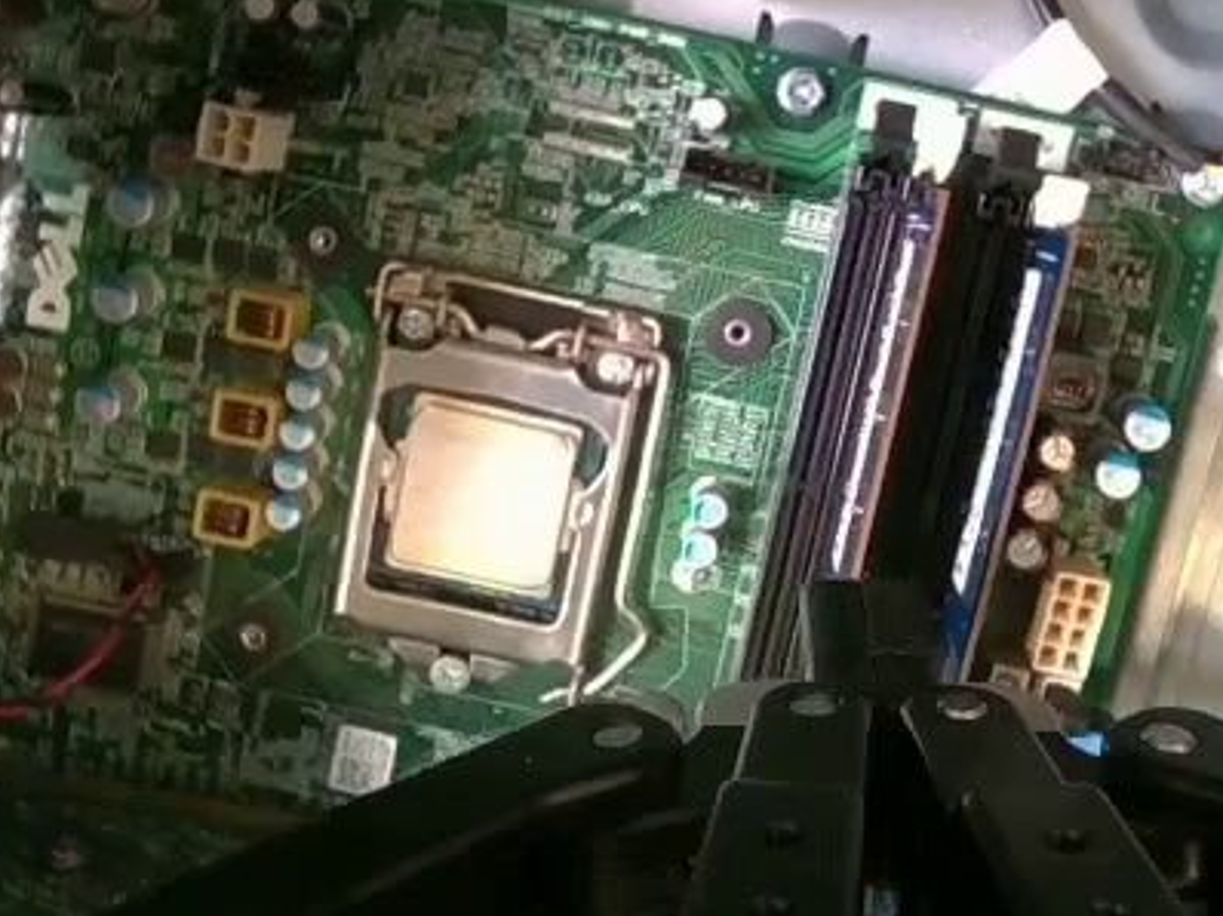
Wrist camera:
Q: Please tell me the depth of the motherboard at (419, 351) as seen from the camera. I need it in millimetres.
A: 212 mm.
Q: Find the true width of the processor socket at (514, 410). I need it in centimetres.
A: 5.0 cm.
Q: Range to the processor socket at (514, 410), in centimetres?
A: 21.3 cm.
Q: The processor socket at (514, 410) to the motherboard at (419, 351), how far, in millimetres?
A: 19 mm.
